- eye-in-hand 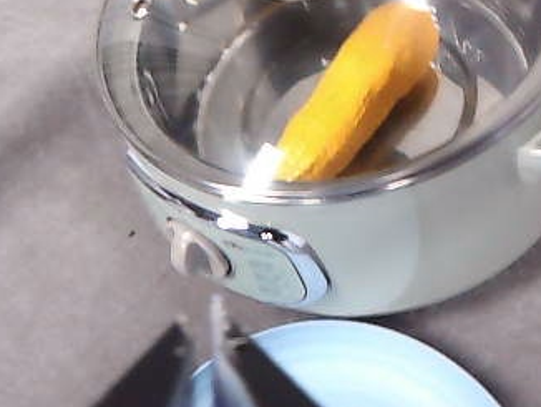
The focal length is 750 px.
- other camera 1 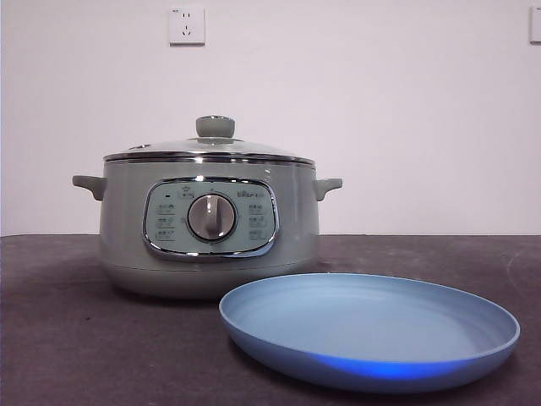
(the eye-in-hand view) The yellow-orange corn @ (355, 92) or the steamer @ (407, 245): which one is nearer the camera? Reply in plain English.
Going with the steamer.

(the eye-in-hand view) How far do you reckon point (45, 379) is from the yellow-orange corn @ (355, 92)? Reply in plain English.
Best guess: 25.1 centimetres.

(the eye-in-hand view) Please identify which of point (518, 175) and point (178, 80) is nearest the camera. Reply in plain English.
Going with point (518, 175).

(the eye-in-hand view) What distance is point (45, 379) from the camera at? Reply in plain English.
Around 44.8 centimetres.

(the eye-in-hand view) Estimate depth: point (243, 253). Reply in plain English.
Close to 34.7 centimetres.

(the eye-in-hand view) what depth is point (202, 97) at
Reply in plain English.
Around 46.0 centimetres.

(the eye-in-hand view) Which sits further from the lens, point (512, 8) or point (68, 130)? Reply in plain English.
I think point (68, 130).

